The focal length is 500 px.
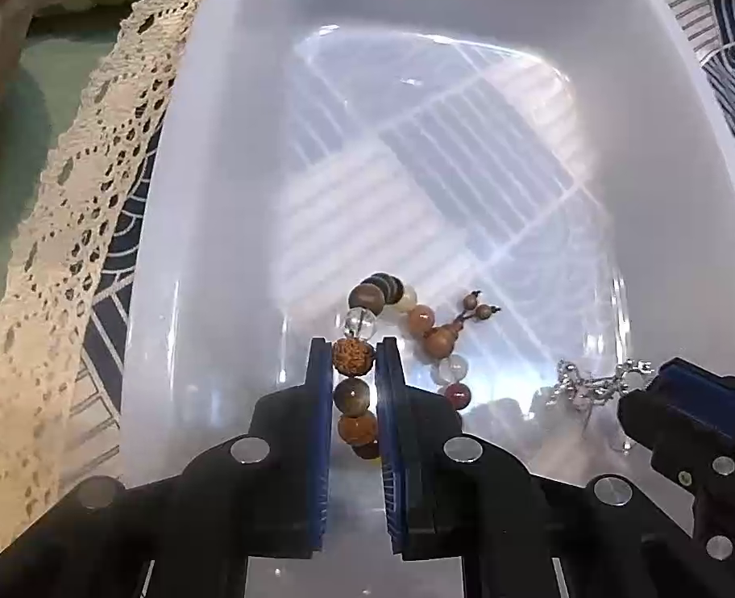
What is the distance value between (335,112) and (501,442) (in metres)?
0.16

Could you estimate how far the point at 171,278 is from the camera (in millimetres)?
110

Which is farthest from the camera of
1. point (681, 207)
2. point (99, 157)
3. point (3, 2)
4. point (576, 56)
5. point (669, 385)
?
point (576, 56)

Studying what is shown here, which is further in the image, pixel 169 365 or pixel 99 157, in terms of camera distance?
pixel 99 157

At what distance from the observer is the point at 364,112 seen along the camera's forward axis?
0.705ft

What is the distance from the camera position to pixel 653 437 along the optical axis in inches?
5.35

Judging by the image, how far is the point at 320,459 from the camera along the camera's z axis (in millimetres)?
84

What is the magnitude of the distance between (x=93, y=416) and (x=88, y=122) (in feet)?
0.35

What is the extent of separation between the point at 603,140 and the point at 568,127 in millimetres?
20

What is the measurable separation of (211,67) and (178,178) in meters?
0.04

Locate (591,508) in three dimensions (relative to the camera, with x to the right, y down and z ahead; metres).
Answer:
(0.036, 0.034, 0.069)

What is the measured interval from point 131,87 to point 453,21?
16.8cm

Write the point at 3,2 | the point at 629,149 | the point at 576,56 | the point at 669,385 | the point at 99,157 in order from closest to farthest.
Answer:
the point at 3,2 < the point at 669,385 < the point at 99,157 < the point at 629,149 < the point at 576,56

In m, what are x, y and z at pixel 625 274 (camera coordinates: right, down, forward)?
(0.120, -0.008, 0.209)

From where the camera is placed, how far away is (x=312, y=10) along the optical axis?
0.702 feet

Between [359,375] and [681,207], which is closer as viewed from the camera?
[359,375]

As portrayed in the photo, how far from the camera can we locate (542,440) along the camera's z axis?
0.612 feet

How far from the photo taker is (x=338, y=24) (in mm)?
224

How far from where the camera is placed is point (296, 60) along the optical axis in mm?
215

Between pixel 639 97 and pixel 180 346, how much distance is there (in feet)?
0.73

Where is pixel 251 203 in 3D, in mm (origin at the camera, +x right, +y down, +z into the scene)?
(-40, -32, 165)

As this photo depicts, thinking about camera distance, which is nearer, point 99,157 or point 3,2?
point 3,2

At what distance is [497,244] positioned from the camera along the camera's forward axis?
207mm
